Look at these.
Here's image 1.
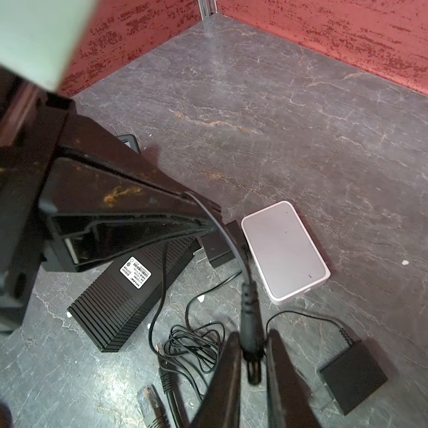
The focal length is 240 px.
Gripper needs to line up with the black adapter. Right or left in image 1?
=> Right.
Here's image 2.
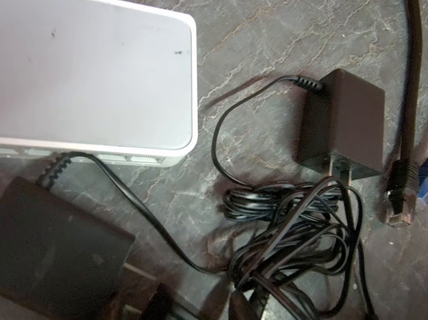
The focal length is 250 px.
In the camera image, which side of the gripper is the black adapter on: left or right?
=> Right.
